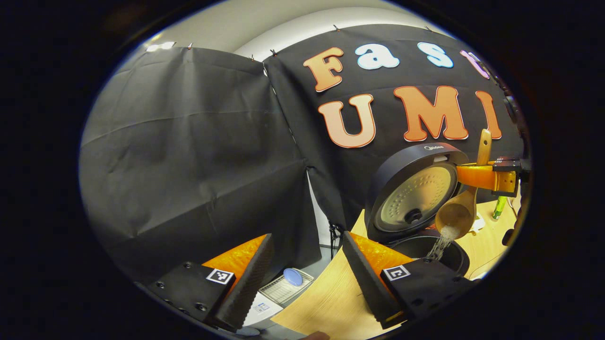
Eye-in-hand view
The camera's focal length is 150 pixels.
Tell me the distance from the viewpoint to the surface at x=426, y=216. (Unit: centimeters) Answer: The surface at x=426, y=216 sits about 26.4cm away.
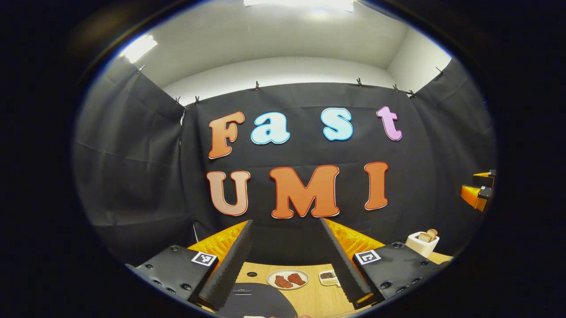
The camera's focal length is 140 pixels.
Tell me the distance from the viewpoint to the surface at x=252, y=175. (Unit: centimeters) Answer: The surface at x=252, y=175 sits about 75.1cm away.
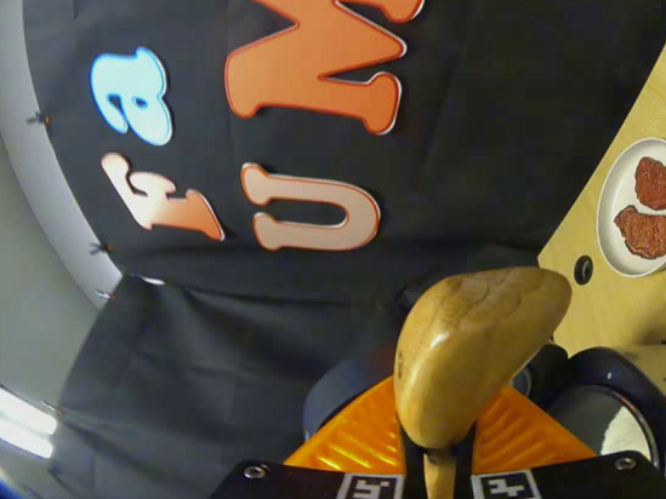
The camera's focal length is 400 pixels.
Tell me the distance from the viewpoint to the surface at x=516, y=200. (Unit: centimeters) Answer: The surface at x=516, y=200 sits about 72.6cm away.
